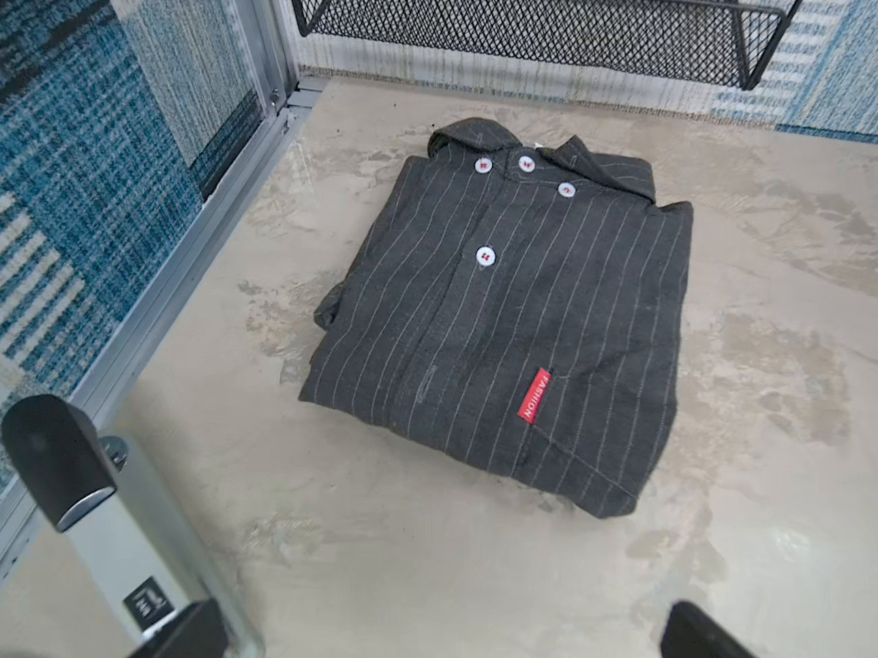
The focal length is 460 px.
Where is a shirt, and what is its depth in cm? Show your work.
Location: (513, 287)
Endpoints: (458, 459), (583, 143)
Size in pixels = √((583 − 458)² + (459 − 143)²) = 340 px
Actual size ≈ 20.5 cm
Distance from the camera = focal length × actual size ÷ size in pixels = 460 × 20.5 ÷ 340 = 27.7 cm
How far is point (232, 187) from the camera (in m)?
0.406
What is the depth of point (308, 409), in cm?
27.5
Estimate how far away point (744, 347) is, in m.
0.295
